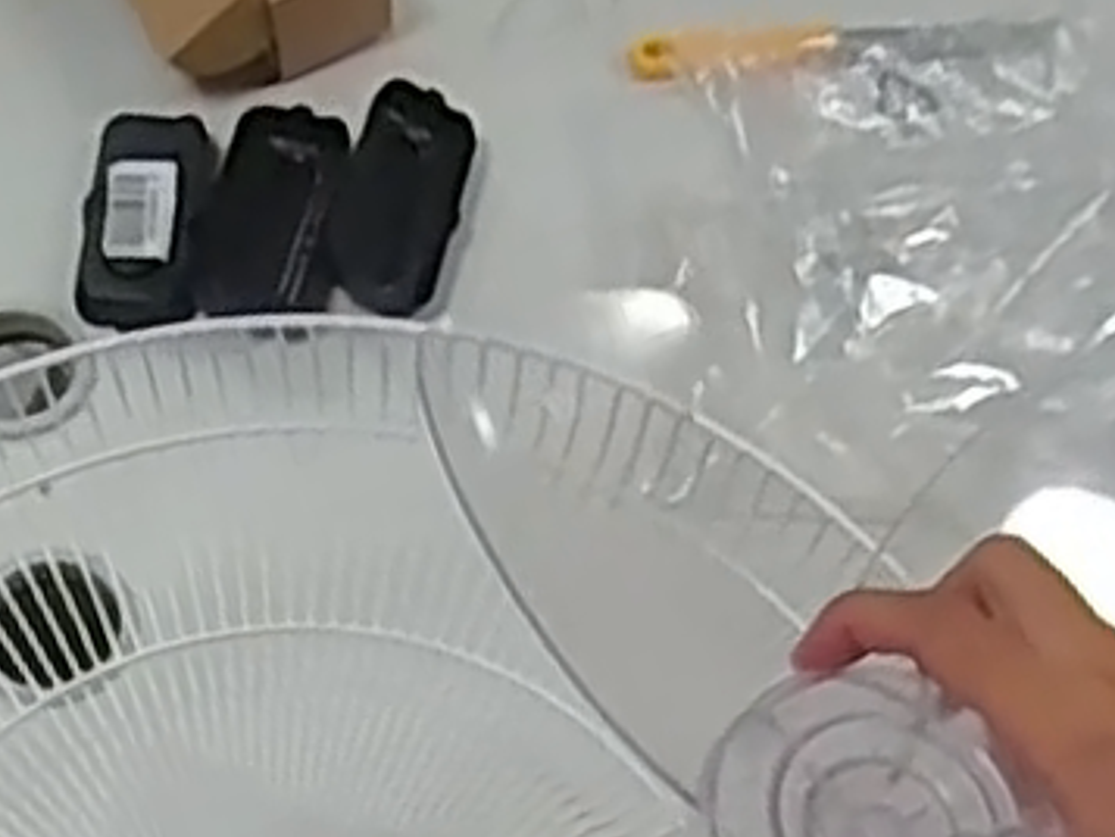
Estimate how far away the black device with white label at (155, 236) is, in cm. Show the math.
Endpoints: (162, 116), (125, 333)
True size ≈ 9.8 cm
Size in the image = √((162 − 125)² + (333 − 116)²) = 220 px
Focal length ≈ 1830 px
Distance = focal length × true size ÷ size in the image = 1830 × 9.8 ÷ 220 = 81.5 cm
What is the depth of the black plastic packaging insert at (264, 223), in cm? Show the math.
Endpoints: (284, 107), (260, 316)
True size ≈ 9.4 cm
Size in the image = √((284 − 260)² + (316 − 107)²) = 210 px
Distance = focal length × true size ÷ size in the image = 1830 × 9.4 ÷ 210 = 81.9 cm
